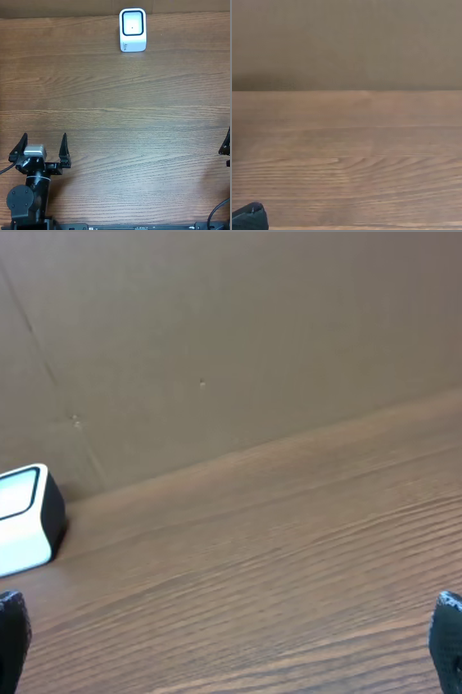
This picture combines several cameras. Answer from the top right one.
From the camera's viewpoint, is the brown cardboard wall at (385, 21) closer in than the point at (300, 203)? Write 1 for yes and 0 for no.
0
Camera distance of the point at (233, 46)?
655 millimeters
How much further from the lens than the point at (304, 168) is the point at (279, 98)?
230 millimeters
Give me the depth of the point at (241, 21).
626 millimeters
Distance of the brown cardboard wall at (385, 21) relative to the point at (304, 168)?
339 millimeters
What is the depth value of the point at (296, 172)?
394 millimeters
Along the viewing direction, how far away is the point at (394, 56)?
586 millimeters
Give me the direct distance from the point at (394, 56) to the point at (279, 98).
265 millimeters
